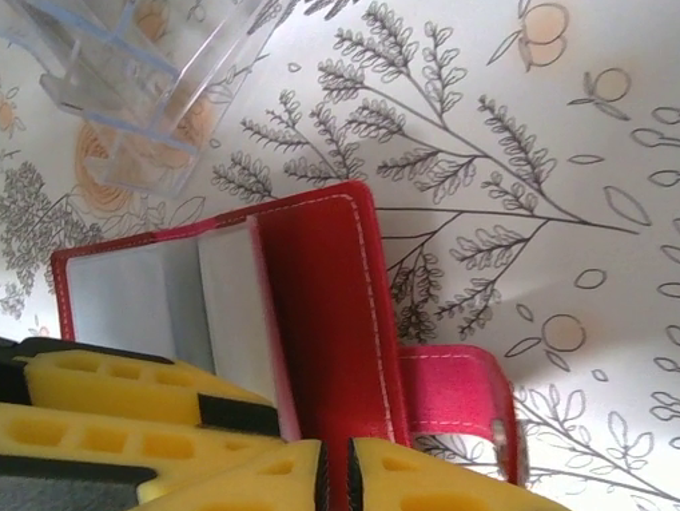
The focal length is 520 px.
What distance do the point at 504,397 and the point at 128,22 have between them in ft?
0.57

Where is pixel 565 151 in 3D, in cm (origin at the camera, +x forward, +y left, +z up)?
(11.7, -5.0, 2.3)

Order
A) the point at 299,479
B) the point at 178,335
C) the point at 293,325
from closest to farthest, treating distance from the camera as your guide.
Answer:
1. the point at 299,479
2. the point at 293,325
3. the point at 178,335

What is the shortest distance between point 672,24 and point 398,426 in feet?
0.35

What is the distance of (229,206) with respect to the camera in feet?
0.56

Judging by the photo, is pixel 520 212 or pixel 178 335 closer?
pixel 520 212

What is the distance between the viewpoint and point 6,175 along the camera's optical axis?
24.1 centimetres

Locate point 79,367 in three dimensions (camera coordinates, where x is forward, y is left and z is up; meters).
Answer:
(0.130, 0.066, -0.028)

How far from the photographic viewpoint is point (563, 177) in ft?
0.39

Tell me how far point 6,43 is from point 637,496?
288 millimetres

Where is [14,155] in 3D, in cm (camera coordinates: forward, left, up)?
(23.6, 15.0, 4.6)

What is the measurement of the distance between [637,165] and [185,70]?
139 millimetres

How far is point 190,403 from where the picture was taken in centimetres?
12.8

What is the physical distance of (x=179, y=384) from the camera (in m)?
0.14

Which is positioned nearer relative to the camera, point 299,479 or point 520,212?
point 299,479

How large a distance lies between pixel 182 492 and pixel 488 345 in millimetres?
84

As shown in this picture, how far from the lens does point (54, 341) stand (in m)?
0.14

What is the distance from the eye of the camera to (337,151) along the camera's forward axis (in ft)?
0.48

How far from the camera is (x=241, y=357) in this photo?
0.15 m

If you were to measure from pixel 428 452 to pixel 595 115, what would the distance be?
9.3 centimetres

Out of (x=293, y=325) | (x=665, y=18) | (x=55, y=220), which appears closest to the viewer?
(x=665, y=18)

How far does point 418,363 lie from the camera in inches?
5.25

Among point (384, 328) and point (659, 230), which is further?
point (384, 328)
